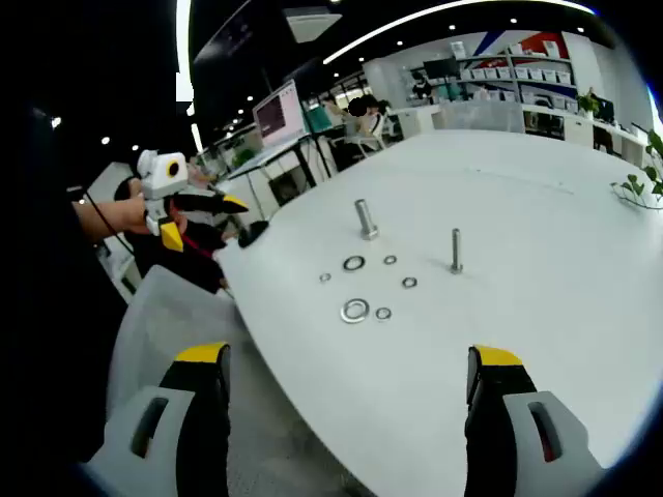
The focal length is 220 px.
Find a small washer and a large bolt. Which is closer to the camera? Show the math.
Small washer: pixel (355, 310), depth ≈ 25.2 cm
Large bolt: pixel (369, 230), depth ≈ 35.4 cm
Depths: 25.2 < 35.4
Closer: small washer
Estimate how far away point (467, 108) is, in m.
0.791
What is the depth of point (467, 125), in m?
0.840
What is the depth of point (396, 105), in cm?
338.1
